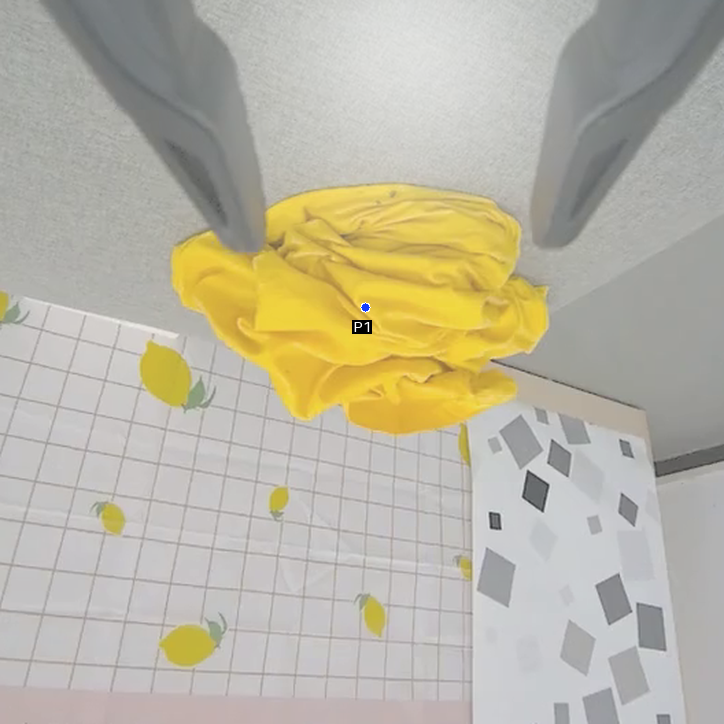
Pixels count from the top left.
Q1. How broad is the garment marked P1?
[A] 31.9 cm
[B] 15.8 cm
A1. B

